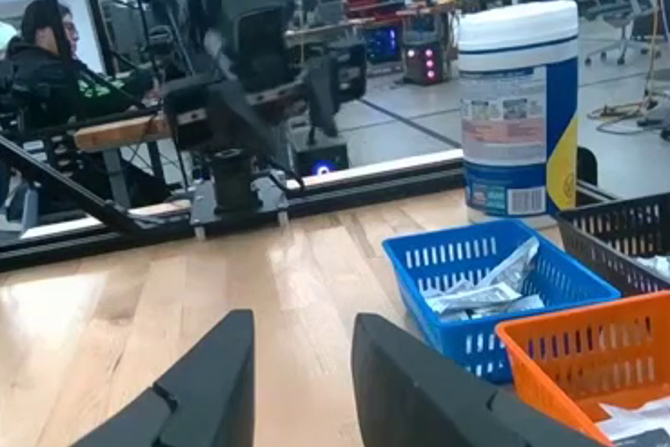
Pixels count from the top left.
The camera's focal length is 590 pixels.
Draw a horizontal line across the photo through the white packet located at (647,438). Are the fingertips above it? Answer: yes
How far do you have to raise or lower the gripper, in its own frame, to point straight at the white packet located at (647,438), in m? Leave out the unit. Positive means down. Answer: 0.144
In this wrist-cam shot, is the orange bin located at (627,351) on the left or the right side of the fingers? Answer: right
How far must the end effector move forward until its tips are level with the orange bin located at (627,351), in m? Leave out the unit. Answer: 0.223
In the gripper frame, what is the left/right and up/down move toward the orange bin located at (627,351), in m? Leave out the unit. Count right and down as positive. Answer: [0.223, 0.129]
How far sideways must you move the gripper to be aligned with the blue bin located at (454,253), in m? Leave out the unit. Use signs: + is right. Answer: 0.164
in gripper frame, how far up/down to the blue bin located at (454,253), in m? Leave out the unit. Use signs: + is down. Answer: 0.122
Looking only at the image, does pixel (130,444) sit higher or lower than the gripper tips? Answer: lower
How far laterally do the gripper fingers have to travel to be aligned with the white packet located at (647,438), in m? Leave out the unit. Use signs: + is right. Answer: 0.198
